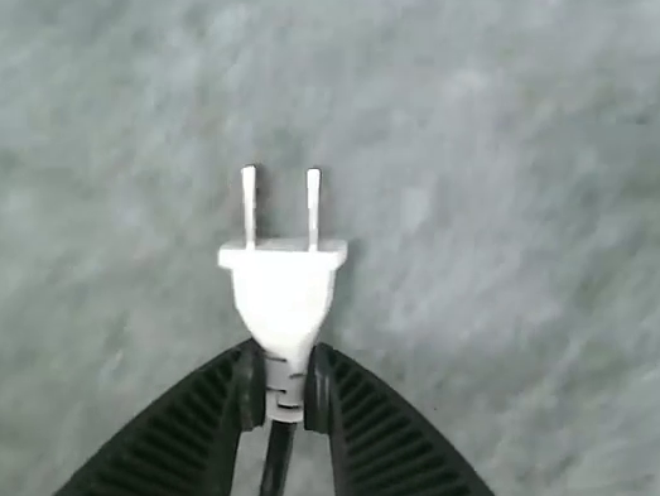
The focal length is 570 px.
the grey tabletop @ (516, 155) z distance from camera: 0.118 meters
est. distance the grey tabletop @ (516, 155) to pixel (225, 277): 0.067 meters
d(pixel (229, 168), pixel (366, 432)): 0.059 meters
depth of pixel (229, 168): 0.117 meters
camera range to pixel (478, 282): 0.130 meters
pixel (478, 282)–pixel (293, 263) distance: 0.046 meters
camera-to-pixel (510, 227) distance: 0.125 meters
pixel (47, 163) z-depth: 0.116 meters
